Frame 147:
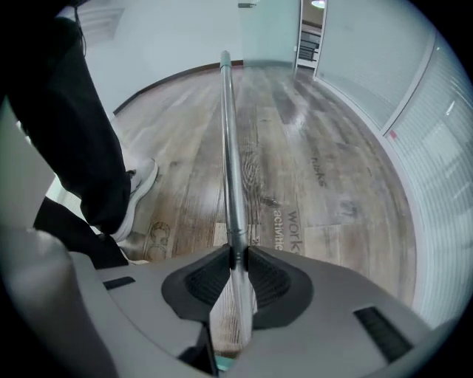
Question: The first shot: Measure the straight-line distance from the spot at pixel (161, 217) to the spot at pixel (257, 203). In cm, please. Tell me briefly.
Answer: Estimated: 22cm.

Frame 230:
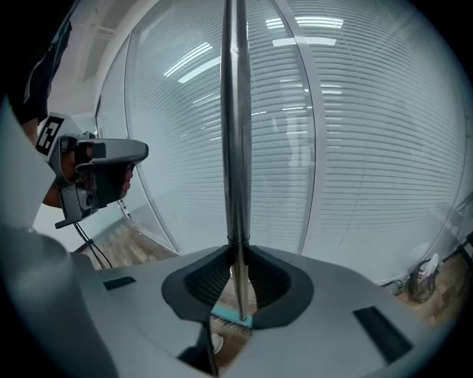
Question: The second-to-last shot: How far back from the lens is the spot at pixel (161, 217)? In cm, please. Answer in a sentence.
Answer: It's roughly 23cm from the lens.

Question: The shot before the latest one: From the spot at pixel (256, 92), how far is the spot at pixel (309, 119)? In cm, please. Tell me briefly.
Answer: Approximately 36cm.

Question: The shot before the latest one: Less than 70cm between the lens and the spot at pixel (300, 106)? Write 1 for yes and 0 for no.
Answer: 1

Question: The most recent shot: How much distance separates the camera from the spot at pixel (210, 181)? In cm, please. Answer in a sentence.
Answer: I'd estimate 44cm.

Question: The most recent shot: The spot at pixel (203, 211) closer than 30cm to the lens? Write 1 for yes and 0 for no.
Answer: 0

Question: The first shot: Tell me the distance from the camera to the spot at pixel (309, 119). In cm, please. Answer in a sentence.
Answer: That's 35cm.

